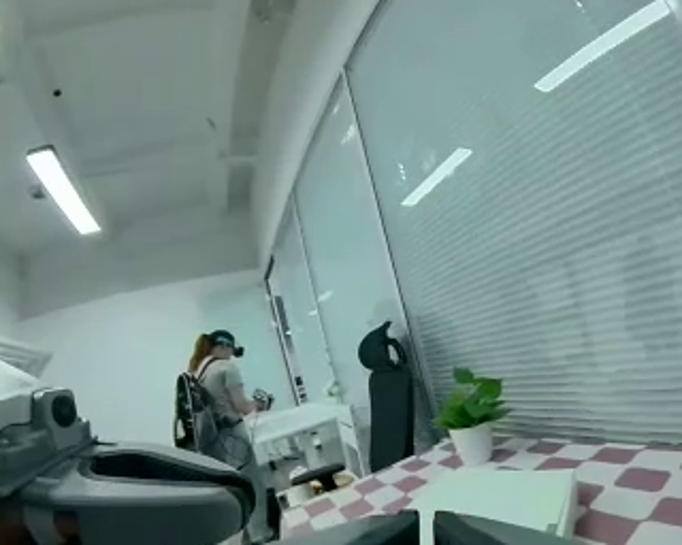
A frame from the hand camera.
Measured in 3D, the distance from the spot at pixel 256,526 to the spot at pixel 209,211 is 3.73 m.
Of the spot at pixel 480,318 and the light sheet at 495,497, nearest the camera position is the light sheet at 495,497.
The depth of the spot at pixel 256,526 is 1.73 m.
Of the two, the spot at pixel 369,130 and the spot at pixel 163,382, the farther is the spot at pixel 163,382.
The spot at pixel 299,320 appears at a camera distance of 2.82 m.
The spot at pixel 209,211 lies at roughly 4.35 m from the camera.
